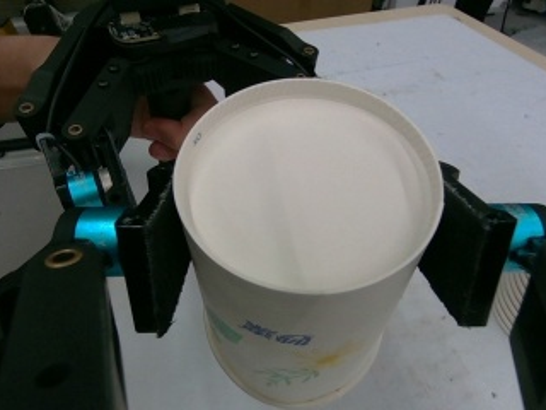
Of the surface at (328,255) and the surface at (200,62), the one in front from the camera's view is the surface at (328,255).
The distance separating the surface at (406,392) and the surface at (328,255) is roughly 0.165 meters.
In this image, the depth of the surface at (541,144) is roughly 0.346 meters.
The surface at (447,328) is at a depth of 0.223 meters.
